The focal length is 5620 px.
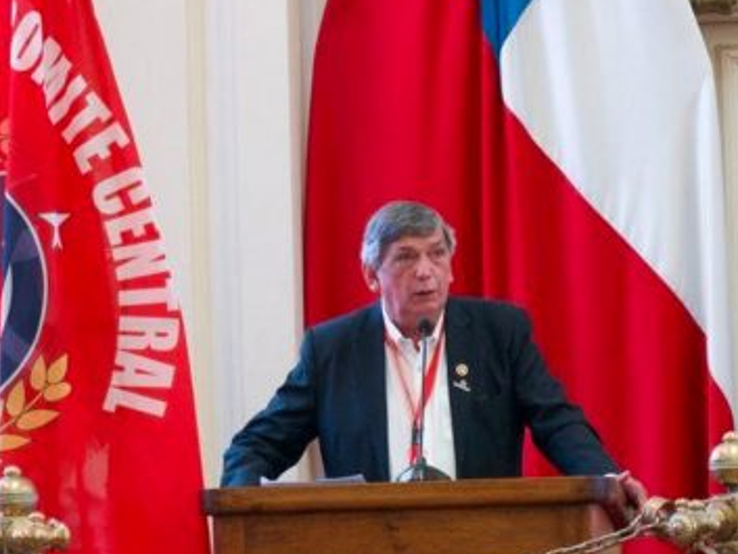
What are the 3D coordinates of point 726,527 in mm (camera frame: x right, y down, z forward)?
(590, 414, 9297)

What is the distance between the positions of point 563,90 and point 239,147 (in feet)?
2.70

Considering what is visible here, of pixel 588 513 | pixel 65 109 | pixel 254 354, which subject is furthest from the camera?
pixel 254 354

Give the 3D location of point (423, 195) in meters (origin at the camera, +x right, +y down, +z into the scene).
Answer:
(0.13, -0.19, 13.31)

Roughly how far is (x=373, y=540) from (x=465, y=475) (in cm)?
131

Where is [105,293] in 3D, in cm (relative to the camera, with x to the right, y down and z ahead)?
(-51, 3, 1082)

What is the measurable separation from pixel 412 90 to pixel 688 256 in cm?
85

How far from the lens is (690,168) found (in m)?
13.0

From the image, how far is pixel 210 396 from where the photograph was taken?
43.5 ft

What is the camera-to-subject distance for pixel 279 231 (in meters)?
13.4

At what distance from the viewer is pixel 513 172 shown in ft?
43.2

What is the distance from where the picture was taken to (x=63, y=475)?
10457mm

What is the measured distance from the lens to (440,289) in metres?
10.6

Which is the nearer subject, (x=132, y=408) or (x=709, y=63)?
(x=132, y=408)

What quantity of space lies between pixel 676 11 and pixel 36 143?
8.16 feet

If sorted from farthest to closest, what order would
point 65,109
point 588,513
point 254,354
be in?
point 254,354 > point 65,109 > point 588,513

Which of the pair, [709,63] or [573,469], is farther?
[709,63]

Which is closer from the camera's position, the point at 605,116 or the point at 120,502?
the point at 120,502

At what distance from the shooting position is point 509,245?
13.2 metres

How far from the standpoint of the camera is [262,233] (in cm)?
1337

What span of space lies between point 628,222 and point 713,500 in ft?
12.2

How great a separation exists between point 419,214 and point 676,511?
5.07 ft

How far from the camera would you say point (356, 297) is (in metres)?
13.4
